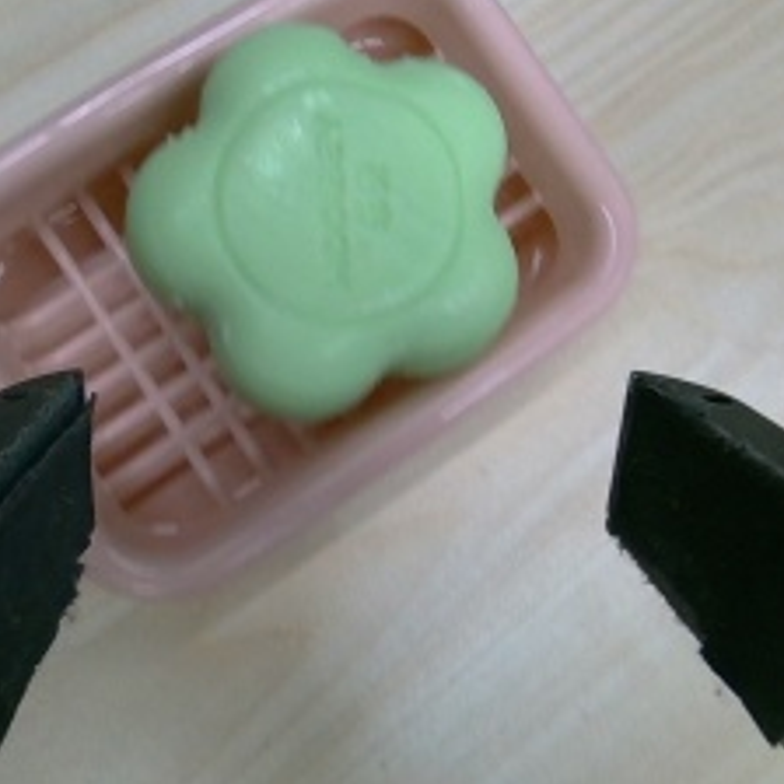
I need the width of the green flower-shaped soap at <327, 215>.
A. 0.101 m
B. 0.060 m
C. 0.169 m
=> B
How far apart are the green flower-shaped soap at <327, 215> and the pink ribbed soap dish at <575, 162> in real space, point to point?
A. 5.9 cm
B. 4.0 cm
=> A
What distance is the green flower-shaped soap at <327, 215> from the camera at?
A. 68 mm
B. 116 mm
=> B
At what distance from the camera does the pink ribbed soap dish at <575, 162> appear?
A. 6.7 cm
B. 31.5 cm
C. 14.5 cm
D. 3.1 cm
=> C
